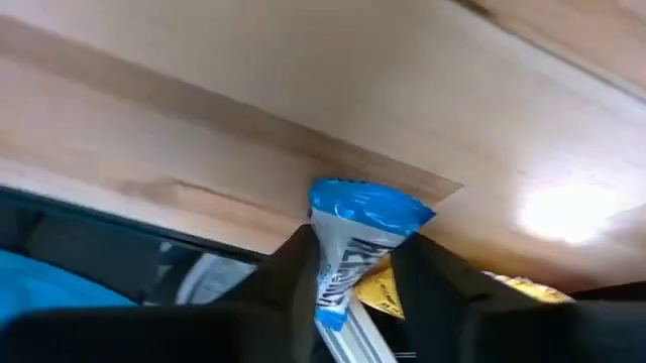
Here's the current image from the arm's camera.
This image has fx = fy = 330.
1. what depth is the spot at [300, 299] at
I'd estimate 7.0 cm.
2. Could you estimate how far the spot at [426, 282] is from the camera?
Around 7.7 cm.
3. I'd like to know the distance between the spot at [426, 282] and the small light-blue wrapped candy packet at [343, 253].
roughly 3.1 cm
